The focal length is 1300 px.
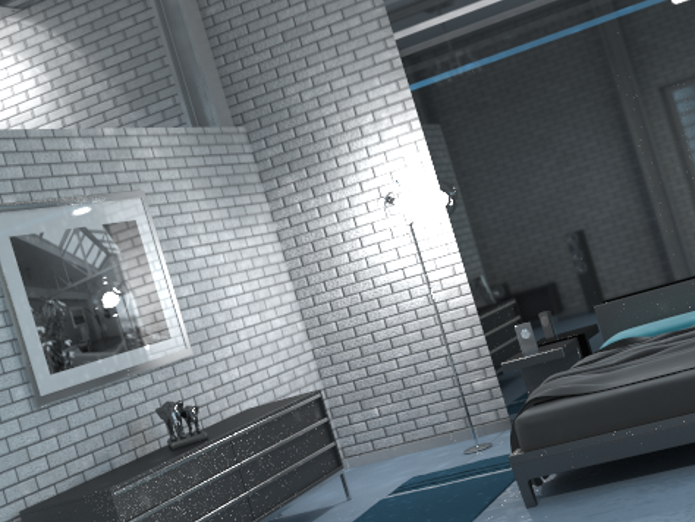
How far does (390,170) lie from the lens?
876 cm

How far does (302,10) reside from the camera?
8888 millimetres

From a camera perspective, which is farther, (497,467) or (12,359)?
(497,467)

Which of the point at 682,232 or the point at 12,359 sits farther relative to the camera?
the point at 682,232

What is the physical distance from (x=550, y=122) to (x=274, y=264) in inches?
85.0

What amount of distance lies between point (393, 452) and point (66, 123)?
3427 mm

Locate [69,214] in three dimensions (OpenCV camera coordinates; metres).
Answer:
(-1.48, -0.25, 6.99)

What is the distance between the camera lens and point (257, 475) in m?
6.93

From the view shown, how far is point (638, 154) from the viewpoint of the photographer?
795 cm

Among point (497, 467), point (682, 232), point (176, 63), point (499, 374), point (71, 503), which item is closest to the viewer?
point (71, 503)

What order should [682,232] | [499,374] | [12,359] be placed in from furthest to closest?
[499,374] > [682,232] > [12,359]

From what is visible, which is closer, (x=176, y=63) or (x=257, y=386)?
(x=257, y=386)

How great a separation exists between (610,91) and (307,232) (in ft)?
7.69

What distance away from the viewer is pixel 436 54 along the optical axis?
27.5 ft

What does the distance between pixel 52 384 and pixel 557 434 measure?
248 centimetres

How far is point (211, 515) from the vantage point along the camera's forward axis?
21.0 ft

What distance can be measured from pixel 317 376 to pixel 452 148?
1891mm

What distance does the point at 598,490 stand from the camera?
5.92m

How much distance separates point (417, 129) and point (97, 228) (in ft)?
8.02

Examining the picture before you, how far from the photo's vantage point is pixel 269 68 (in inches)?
355

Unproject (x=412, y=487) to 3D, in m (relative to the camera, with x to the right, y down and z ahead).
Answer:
(0.38, 1.30, 7.44)

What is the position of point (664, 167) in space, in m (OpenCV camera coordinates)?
(1.95, -0.57, 7.89)

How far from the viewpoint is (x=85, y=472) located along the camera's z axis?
654cm
